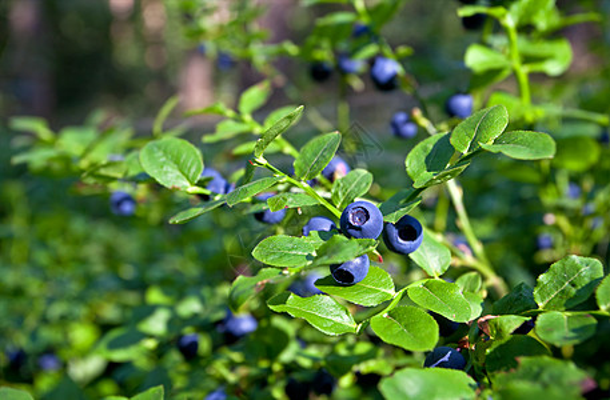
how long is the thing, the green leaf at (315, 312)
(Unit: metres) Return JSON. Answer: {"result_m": 0.018}
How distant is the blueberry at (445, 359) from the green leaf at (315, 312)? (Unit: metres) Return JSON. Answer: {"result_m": 0.027}
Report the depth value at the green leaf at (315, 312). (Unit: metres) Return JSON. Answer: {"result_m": 0.155}
